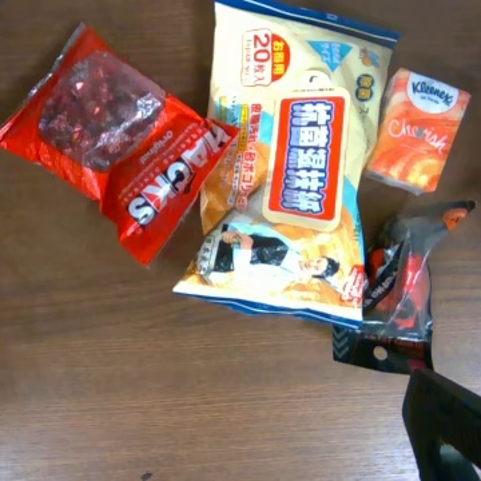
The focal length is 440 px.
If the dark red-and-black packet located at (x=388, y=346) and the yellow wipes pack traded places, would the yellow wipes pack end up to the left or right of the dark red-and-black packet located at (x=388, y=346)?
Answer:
Right
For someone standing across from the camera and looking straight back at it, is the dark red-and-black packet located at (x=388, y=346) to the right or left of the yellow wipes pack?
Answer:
Left
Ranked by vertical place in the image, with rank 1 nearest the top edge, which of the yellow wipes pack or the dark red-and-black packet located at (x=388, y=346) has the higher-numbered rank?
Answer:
The dark red-and-black packet
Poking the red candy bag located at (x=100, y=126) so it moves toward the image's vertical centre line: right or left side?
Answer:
Left
